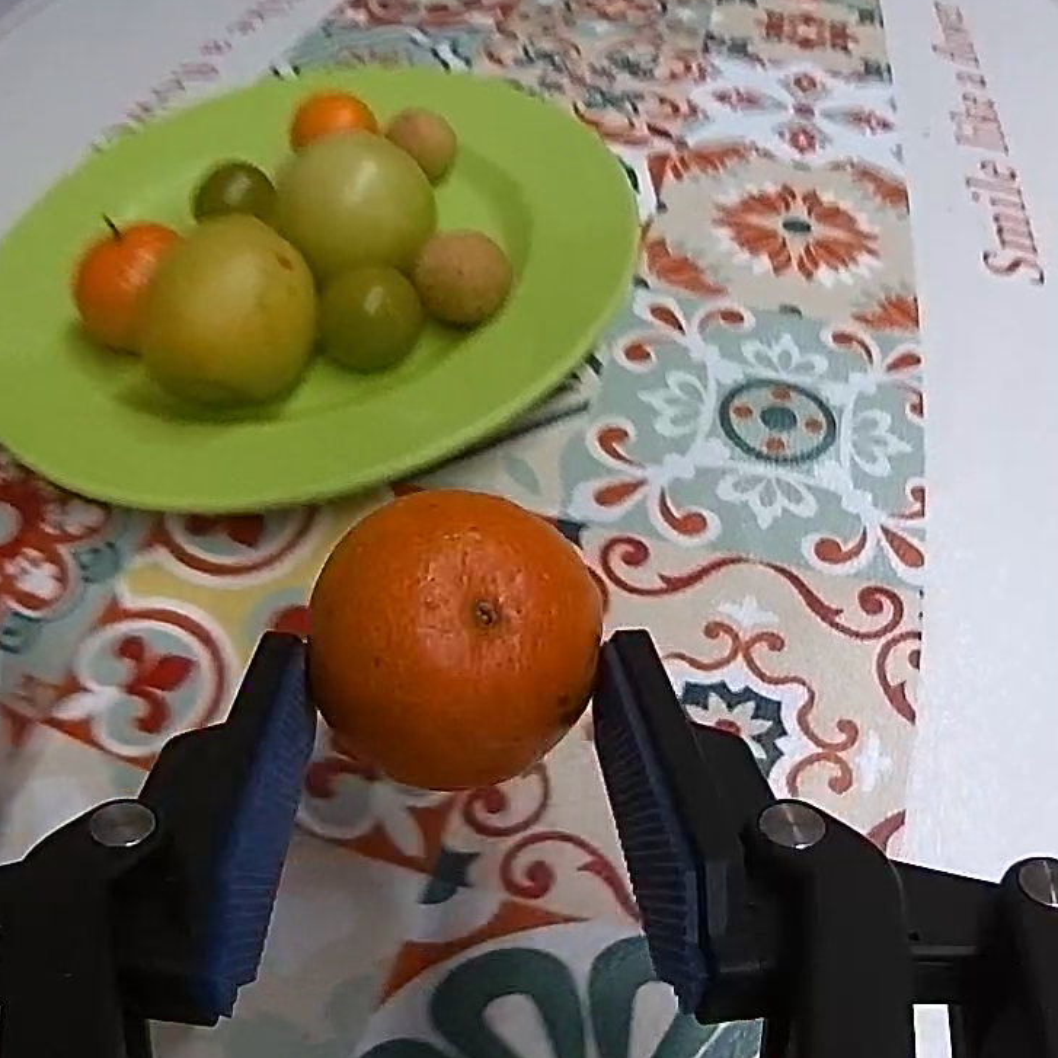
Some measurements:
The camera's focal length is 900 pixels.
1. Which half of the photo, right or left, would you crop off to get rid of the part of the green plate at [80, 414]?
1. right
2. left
2
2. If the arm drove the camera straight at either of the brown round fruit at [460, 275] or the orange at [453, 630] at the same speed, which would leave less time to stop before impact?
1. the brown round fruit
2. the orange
2
